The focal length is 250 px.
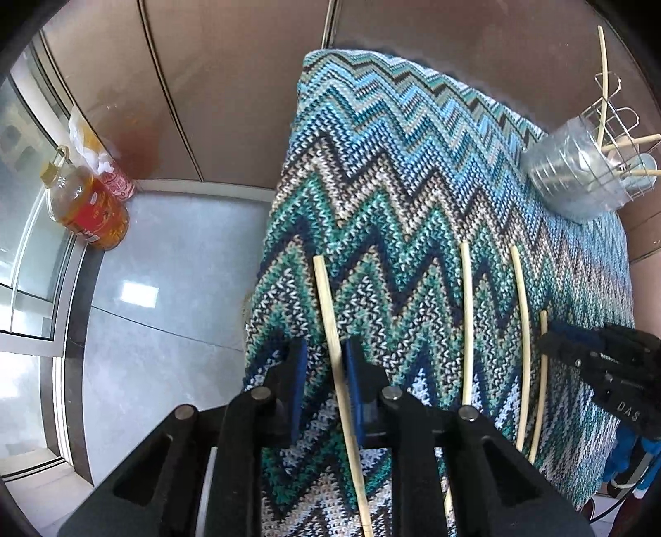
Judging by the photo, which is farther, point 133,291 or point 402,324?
point 133,291

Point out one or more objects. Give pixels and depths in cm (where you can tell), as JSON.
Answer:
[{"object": "oil bottle", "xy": [84, 206]}, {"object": "zigzag cloth", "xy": [372, 198], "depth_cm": 14.0}, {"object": "short chopstick", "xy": [541, 384]}, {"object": "brown cabinet", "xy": [231, 83], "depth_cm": 27.0}, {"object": "floor", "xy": [165, 289], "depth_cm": 55.3}]

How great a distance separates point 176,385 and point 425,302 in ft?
2.034

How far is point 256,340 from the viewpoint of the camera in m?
0.115

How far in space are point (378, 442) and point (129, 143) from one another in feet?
2.154

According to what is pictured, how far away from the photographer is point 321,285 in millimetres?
122

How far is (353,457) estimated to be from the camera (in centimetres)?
10.5

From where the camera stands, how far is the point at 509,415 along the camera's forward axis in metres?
0.122

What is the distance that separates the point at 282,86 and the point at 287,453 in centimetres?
40.0

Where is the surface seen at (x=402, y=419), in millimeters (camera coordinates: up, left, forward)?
(-41, -22, 64)

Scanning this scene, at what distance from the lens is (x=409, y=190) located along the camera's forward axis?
0.147 meters

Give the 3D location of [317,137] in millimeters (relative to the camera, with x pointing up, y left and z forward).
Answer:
(86, 6, 139)

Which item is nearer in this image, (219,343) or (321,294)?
(321,294)

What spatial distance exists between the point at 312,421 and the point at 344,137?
0.163 metres

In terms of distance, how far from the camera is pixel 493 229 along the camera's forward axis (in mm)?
154

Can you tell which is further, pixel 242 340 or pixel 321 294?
pixel 242 340

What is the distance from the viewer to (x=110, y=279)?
0.530m

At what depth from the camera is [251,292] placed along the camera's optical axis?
0.585 metres
